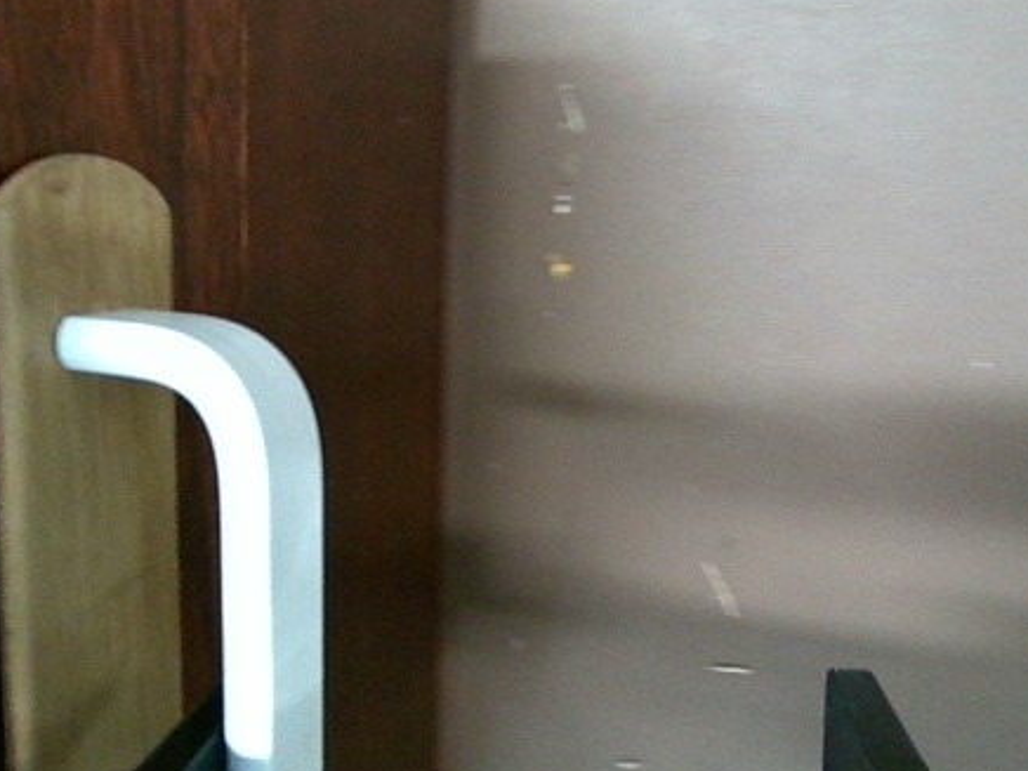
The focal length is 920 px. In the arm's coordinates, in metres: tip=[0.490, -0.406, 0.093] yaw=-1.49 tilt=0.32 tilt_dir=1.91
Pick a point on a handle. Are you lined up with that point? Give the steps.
Handle: pixel (260, 569)
Spot straight below the gripper: (689, 502)
Error right in the image ≈ -0.022 m
Error up in the image ≈ 0.041 m, after correcting for the viewing angle (in raw pixels, the point is below the landing spot)
Image right, in the arm's axes = (cos(yaw), sin(yaw)) = (cos(-1.49), sin(-1.49)) = (0.081, -0.997)
Image up, in the arm's axes = (-sin(yaw), cos(yaw)) = (0.997, 0.081)
Move = error right × image right + error up × image up = -0.022 × (0.081, -0.997) + 0.041 × (0.997, 0.081) = (0.039, 0.025) m
New position = tip + move = (0.490, -0.406) + (0.039, 0.025) = (0.529, -0.381) m
Distance to move = √(0.039² + 0.025²) = 0.046 m
Lined up (within 0.02 m)? 0.046 ≥ 0.02, so no
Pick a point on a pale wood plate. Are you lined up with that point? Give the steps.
Pale wood plate: pixel (78, 475)
Spot straight below the gripper: (689, 502)
Error right in the image ≈ -0.059 m
Error up in the image ≈ 0.048 m
Image right, in the arm's axes = (cos(yaw), sin(yaw)) = (cos(-1.49), sin(-1.49)) = (0.081, -0.997)
Image up, in the arm's axes = (-sin(yaw), cos(yaw)) = (0.997, 0.081)
Move = error right × image right + error up × image up = -0.059 × (0.081, -0.997) + 0.048 × (0.997, 0.081) = (0.043, 0.063) m
New position = tip + move = (0.490, -0.406) + (0.043, 0.063) = (0.533, -0.343) m
Distance to move = √(0.043² + 0.063²) = 0.076 m
Lined up (within 0.02 m)? 0.076 ≥ 0.02, so no
